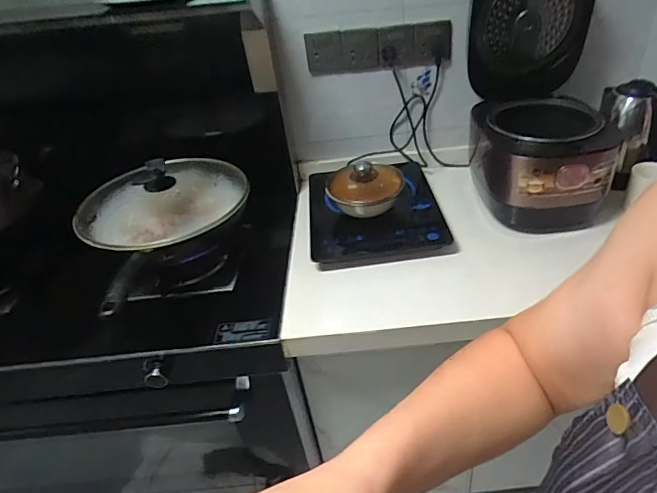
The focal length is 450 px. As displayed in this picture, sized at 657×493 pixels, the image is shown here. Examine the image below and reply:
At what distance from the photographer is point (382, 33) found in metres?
1.127

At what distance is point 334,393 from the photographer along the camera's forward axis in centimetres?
94.9

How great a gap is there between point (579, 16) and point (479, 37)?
23.4cm

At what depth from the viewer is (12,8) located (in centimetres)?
111.4

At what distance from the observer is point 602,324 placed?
0.279 m

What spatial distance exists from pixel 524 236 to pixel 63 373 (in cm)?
93.7

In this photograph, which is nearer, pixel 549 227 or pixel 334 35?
pixel 549 227

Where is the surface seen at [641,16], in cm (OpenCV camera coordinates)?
(78.1, -57.3, 106.5)

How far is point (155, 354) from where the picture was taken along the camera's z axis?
827 millimetres

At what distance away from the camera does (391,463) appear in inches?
10.67

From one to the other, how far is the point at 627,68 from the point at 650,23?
0.380 feet

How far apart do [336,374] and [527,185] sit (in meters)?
0.533

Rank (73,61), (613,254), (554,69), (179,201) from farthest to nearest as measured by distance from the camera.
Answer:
(73,61), (554,69), (179,201), (613,254)

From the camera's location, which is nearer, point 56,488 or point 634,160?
point 634,160

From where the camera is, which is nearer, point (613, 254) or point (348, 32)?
point (613, 254)

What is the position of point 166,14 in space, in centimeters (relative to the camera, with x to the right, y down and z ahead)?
(-31.7, -45.9, 93.1)

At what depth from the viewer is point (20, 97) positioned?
4.076 feet

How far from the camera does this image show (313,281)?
93.5 cm

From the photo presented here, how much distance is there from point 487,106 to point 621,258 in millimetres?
877

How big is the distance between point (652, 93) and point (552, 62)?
23.1 cm

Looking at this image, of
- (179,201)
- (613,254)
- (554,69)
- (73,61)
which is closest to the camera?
(613,254)

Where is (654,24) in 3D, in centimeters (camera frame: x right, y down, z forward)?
(83.7, -57.1, 109.5)

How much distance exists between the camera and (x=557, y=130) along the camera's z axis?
1146 mm
